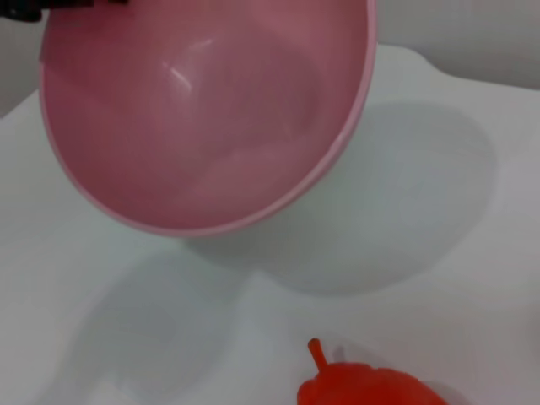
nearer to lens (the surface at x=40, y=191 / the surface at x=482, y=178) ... surface at x=482, y=178
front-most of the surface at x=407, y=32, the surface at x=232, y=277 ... surface at x=232, y=277
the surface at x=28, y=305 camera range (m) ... 0.352
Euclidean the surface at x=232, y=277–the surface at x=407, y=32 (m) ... 0.234
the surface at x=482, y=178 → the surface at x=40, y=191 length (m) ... 0.349
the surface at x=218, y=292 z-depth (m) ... 0.307
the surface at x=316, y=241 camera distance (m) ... 0.308
